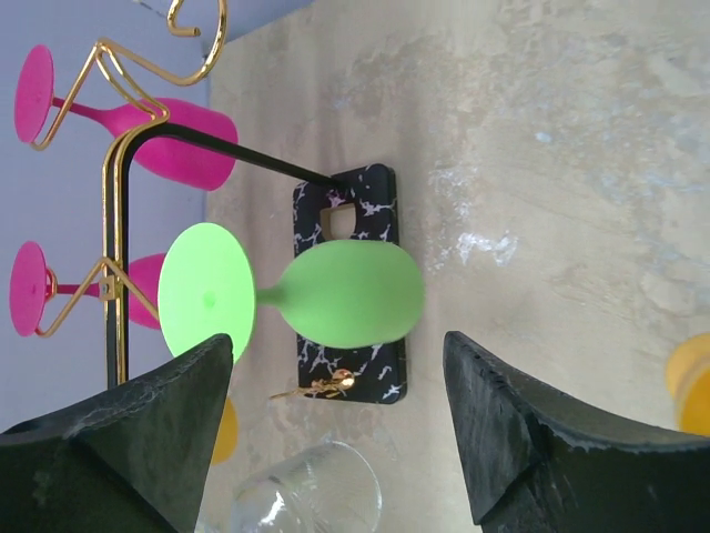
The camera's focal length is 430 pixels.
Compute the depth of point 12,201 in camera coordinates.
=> Approximately 49.7 centimetres.
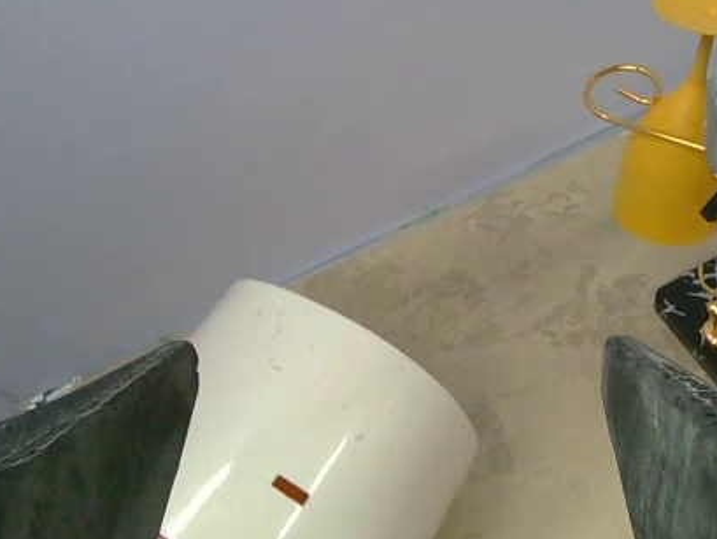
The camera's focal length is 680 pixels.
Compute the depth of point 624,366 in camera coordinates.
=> Approximately 12.7 centimetres.
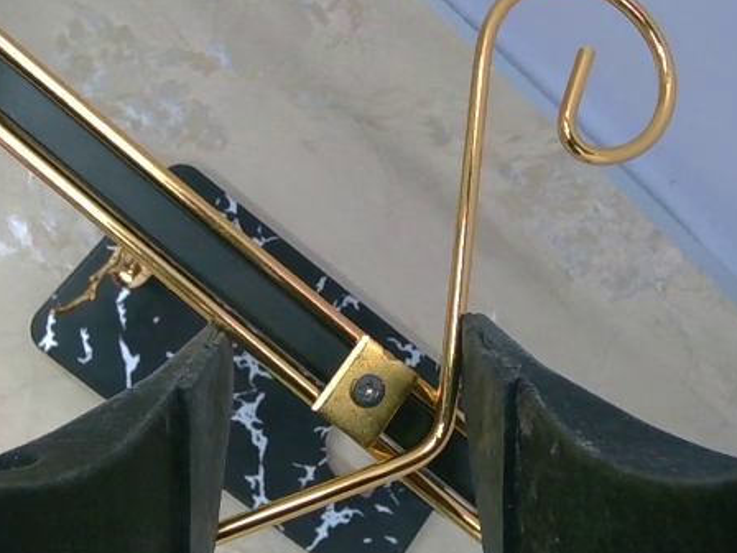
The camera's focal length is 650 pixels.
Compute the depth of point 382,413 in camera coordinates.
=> Approximately 14.0 centimetres.
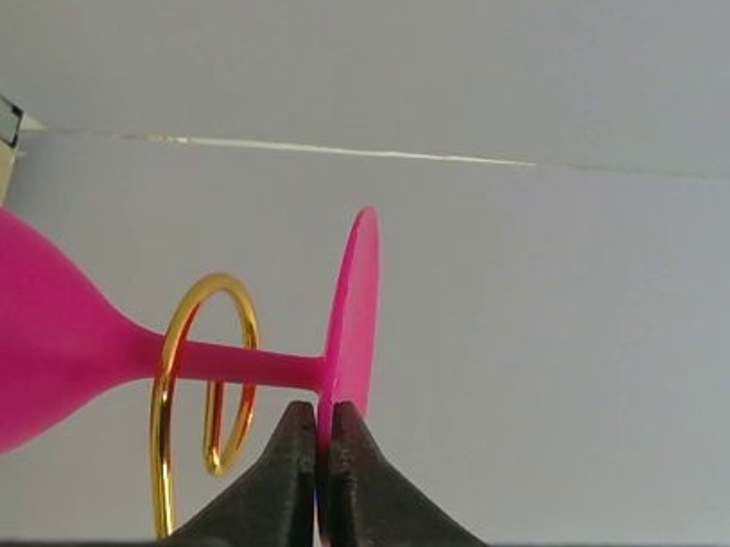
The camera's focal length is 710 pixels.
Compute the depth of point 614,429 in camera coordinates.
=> Approximately 44.0 centimetres.
